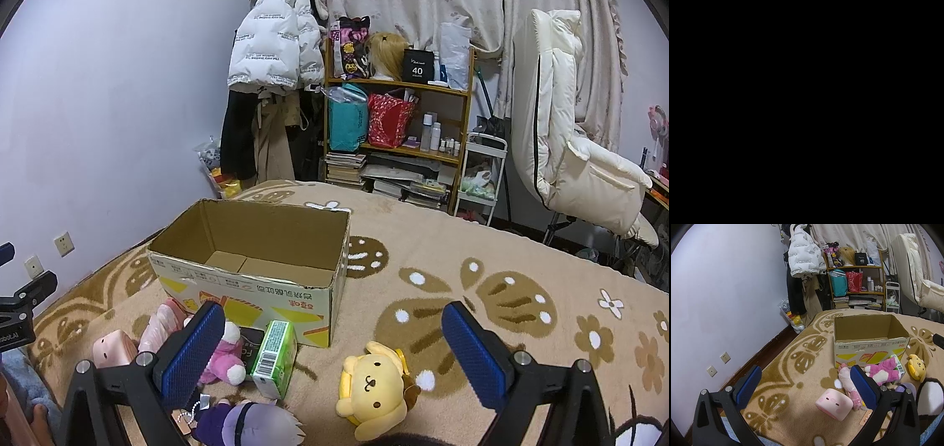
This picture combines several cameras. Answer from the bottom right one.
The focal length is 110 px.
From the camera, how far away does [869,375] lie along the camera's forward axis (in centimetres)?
21.8

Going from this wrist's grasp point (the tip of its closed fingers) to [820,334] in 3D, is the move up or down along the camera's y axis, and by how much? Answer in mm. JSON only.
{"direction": "up", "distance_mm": 42}

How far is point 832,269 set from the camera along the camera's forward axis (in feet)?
3.409

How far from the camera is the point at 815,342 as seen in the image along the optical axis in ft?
1.479

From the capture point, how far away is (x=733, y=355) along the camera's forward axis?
0.847 m

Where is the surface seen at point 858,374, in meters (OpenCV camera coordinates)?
(0.049, 0.037, 0.085)

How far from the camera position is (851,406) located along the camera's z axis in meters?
0.168

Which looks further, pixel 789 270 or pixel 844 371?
pixel 789 270

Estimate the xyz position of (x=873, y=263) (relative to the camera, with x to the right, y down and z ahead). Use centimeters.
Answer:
(77.1, -81.3, 79.4)

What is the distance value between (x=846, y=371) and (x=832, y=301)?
1.163m

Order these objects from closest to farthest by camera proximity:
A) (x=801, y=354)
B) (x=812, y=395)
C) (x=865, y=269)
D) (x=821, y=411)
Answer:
(x=821, y=411), (x=812, y=395), (x=801, y=354), (x=865, y=269)

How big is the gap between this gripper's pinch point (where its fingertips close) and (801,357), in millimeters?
277

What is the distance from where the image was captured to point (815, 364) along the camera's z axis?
1.132 feet

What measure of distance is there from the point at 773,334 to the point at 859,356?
1.172 metres

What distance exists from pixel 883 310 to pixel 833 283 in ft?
2.352

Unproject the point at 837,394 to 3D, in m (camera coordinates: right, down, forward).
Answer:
(0.066, 0.126, 0.193)

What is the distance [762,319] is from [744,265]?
661mm

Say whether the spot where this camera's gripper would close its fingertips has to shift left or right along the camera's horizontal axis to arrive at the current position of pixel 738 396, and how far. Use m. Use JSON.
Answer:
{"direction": "left", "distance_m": 0.049}

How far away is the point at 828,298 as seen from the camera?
130.6 centimetres

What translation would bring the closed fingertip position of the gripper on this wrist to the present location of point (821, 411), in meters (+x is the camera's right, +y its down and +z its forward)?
(0.039, 0.150, 0.077)

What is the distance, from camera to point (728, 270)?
65.4cm

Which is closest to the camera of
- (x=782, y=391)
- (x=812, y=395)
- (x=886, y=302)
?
(x=812, y=395)

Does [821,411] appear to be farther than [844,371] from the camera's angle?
No

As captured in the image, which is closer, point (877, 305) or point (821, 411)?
point (821, 411)

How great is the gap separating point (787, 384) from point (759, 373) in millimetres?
249

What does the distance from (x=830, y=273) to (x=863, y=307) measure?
1.893 ft

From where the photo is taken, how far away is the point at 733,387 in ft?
0.199
